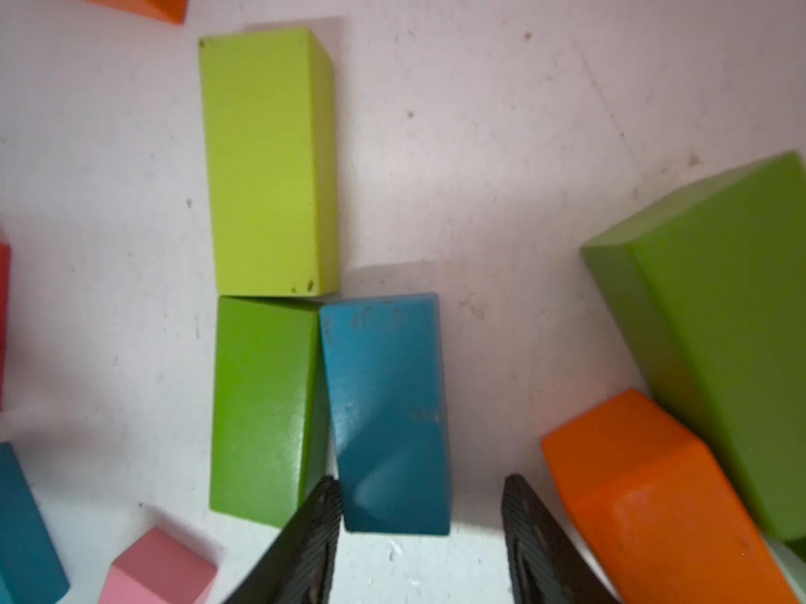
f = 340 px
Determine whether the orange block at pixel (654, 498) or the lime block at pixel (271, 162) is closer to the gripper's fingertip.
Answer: the orange block
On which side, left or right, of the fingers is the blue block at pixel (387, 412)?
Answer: left
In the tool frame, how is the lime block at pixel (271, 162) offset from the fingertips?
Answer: left by 3.9 cm, up by 7.9 cm, forward by 2.6 cm
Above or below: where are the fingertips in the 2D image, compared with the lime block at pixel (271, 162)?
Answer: below
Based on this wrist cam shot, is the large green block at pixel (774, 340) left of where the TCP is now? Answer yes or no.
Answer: no
